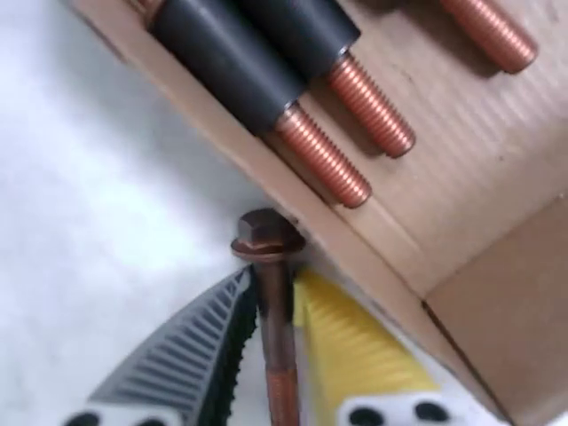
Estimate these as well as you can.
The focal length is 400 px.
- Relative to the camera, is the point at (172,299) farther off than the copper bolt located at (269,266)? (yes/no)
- yes
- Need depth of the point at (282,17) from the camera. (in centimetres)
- Its depth is about 10.3 cm.
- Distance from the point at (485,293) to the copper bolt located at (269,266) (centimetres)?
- Just about 6.0 cm.
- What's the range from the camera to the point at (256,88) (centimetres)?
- That's 10.6 cm.
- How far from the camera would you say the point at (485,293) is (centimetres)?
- Maybe 11.0 cm.
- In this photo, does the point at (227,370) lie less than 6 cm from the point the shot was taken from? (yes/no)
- no
